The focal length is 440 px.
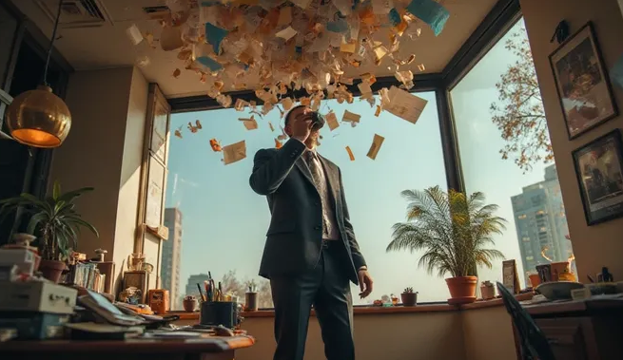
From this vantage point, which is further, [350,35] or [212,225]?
[212,225]

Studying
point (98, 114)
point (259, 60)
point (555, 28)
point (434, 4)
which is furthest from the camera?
point (98, 114)

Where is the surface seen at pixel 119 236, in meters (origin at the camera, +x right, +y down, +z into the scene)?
(-1.36, 0.40, 3.13)

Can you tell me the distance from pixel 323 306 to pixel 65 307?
918mm

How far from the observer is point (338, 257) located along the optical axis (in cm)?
173

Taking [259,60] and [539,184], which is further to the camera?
[539,184]

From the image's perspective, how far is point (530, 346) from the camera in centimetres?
131

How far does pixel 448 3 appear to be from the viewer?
283 centimetres

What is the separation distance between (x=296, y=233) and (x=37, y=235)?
181cm

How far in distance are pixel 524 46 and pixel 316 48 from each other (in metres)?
1.73

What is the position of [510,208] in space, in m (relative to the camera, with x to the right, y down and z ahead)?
(1.27, 0.18, 2.81)

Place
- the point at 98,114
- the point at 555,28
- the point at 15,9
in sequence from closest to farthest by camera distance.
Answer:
the point at 555,28 → the point at 15,9 → the point at 98,114

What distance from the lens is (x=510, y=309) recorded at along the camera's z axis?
4.47 feet

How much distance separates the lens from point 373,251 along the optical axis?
3.27 meters

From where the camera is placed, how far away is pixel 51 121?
200 centimetres

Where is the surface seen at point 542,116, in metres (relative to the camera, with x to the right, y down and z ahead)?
(1.36, -0.38, 2.59)

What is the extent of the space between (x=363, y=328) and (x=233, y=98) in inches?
86.4

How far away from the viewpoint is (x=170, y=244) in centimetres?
363

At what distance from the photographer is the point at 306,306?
153cm

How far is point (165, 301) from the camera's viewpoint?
3.19 m

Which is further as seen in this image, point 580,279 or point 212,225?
point 212,225

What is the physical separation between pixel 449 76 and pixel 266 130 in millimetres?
1529

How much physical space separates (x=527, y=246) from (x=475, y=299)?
50 cm
